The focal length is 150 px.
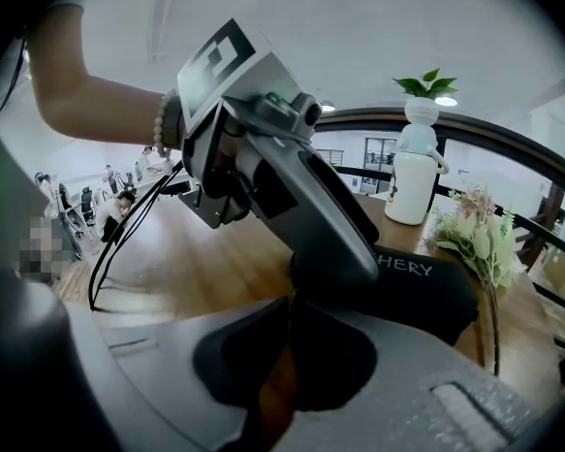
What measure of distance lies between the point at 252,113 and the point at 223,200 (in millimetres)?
83

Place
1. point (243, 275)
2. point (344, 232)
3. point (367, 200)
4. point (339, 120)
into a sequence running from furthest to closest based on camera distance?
point (339, 120) > point (367, 200) > point (243, 275) > point (344, 232)

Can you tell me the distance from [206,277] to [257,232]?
0.108 m

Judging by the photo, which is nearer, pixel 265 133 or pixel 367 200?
pixel 265 133

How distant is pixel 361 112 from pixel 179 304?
64.0 cm

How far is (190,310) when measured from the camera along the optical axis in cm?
11.0

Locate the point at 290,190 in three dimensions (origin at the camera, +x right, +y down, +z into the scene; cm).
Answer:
(0.5, -2.3, 9.5)

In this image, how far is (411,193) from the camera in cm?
19.8

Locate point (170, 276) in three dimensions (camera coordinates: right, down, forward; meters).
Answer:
(-0.134, 0.059, 0.146)

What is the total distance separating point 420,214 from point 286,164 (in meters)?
0.265

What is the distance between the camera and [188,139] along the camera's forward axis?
112 mm

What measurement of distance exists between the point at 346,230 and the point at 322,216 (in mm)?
19

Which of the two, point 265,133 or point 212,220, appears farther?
point 212,220

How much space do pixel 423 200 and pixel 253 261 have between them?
0.953 feet

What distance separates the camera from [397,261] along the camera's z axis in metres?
0.080

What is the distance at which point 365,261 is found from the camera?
90 millimetres

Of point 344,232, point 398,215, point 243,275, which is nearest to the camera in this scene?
point 344,232

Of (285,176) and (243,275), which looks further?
(243,275)

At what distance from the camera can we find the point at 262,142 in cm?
9.2

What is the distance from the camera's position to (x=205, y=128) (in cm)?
10.3

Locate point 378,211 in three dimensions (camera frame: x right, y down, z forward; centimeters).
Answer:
(21.0, -3.2, 28.4)

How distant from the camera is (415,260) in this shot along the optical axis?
0.078m

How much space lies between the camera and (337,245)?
93 mm
